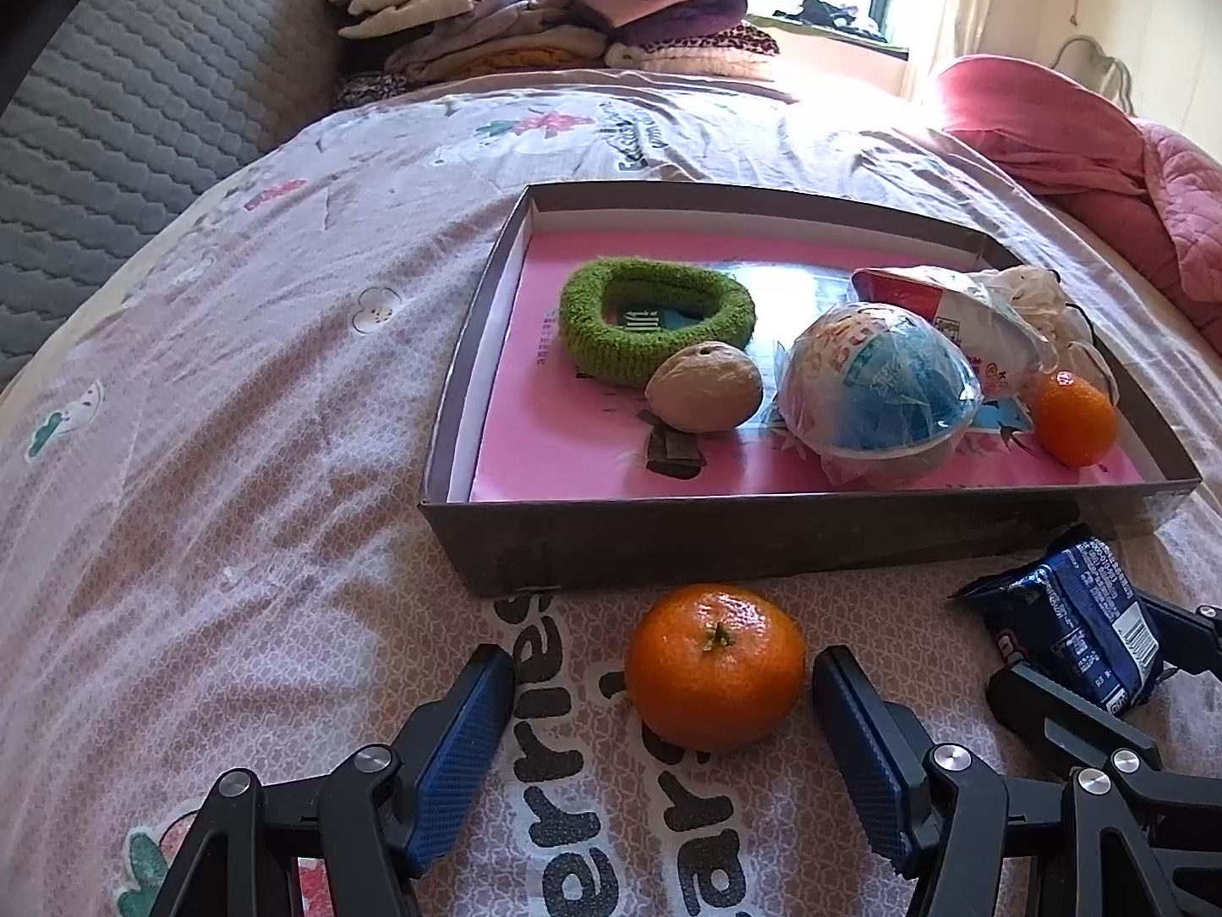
Check this for me: is the walnut wider than 0.01 metres?
a: No b: Yes
-> b
What camera-frame translation would place the shallow grey tray at pixel (761, 536) exactly where the walnut at pixel (704, 387) is (left/right, up/down, forward/back)?
a: 0.012 metres left, 0.042 metres up, 0.024 metres forward b: 0.012 metres left, 0.042 metres down, 0.024 metres forward
-> a
width of the tangerine less than 0.08 metres?
a: No b: Yes
-> b
Should the tangerine go down or up in the frame in order to reach the walnut?
a: up b: down
-> a
